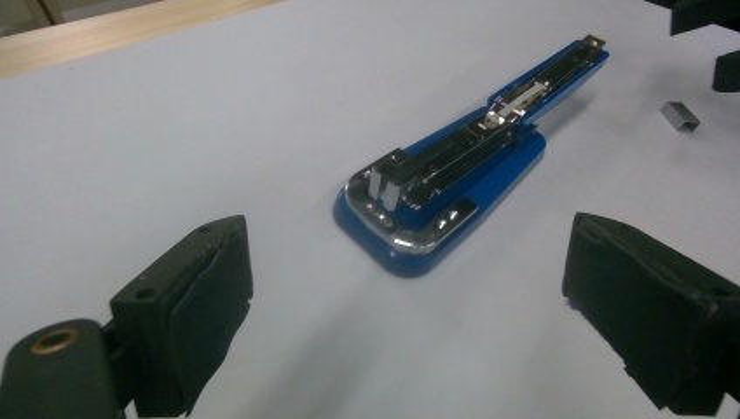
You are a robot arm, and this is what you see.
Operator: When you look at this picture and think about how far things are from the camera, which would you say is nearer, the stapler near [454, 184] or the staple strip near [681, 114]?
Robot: The stapler
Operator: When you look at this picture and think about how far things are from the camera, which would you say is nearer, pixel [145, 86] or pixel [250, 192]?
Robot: Pixel [250, 192]
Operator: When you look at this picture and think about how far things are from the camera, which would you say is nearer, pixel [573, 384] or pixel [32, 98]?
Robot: Pixel [573, 384]
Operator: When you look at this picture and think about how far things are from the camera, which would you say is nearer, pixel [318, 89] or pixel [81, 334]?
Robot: Pixel [81, 334]
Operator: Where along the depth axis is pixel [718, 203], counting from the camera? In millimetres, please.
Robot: 223mm
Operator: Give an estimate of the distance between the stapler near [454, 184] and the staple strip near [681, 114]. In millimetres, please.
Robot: 205mm
